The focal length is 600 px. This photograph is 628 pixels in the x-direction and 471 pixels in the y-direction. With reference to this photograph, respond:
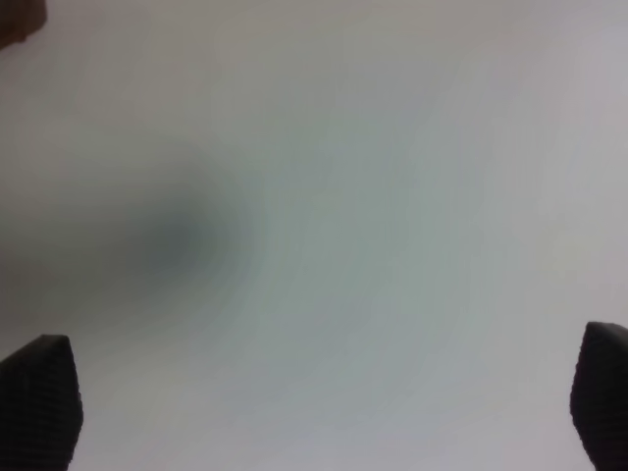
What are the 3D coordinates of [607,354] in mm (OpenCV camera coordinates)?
(54, 22, 111)

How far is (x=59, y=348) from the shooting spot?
10.9 cm

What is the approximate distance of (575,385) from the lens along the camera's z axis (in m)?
0.124

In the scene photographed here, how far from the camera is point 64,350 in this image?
4.37 inches

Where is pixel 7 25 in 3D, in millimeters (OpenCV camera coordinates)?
(-100, -69, 196)

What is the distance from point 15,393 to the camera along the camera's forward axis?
9.4 centimetres

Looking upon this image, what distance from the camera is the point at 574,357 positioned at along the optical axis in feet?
0.911

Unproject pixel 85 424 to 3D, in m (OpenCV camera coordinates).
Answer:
(-0.076, 0.062, 0.199)

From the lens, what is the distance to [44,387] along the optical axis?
0.338ft

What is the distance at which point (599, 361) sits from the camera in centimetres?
11.4

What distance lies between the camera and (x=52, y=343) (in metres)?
0.109

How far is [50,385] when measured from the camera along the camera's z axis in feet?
0.344
